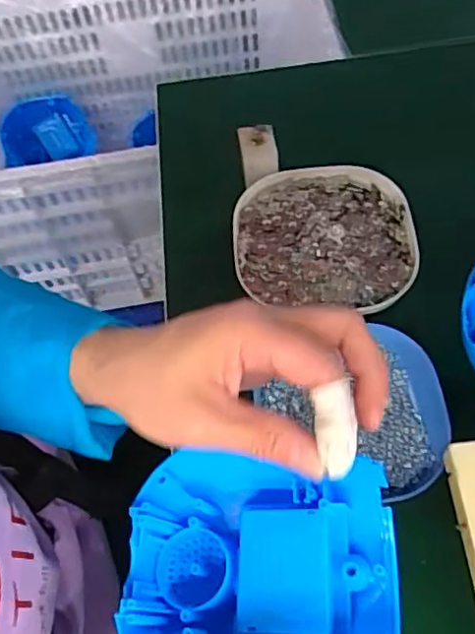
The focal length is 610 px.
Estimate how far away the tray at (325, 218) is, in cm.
49.1
